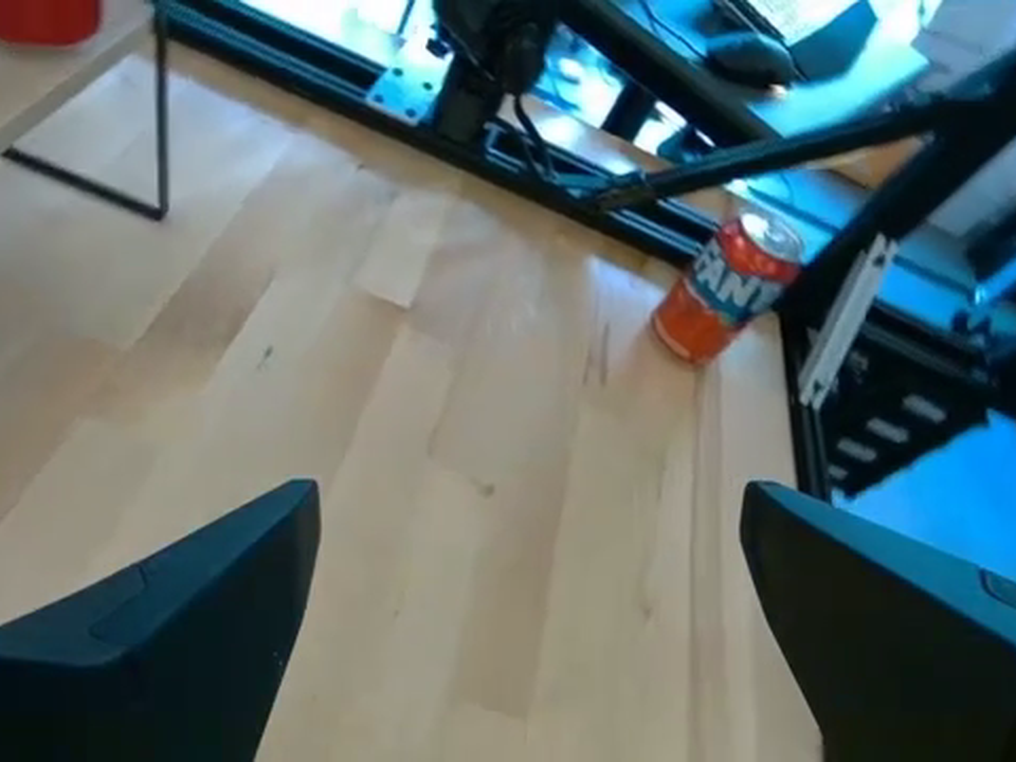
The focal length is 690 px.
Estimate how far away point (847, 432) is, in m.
0.737
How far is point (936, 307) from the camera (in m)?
2.669
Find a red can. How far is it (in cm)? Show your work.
Position in the image: (748, 265)
Edge pixels: (675, 350), (784, 223)
Span in pixels = √((784 − 675)² + (350 − 223)²) = 167 px
True span ≈ 12.3 cm
Depth = focal length × true span ÷ span in pixels = 690 × 12.3 ÷ 167 = 50.8 cm
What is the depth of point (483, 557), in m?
0.404
